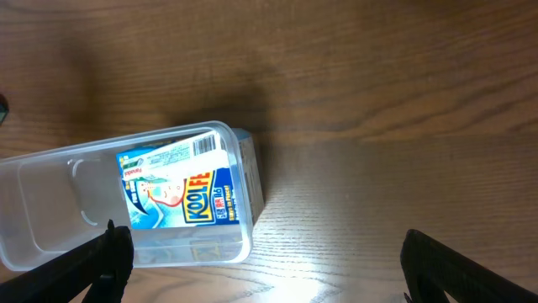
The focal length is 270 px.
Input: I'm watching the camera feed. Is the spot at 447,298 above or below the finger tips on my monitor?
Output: below
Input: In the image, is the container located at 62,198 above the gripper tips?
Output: yes
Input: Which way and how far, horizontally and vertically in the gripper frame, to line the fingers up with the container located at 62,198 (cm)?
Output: left 30.3 centimetres, down 15.9 centimetres
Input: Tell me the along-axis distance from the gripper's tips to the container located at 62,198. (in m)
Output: 0.259 metres
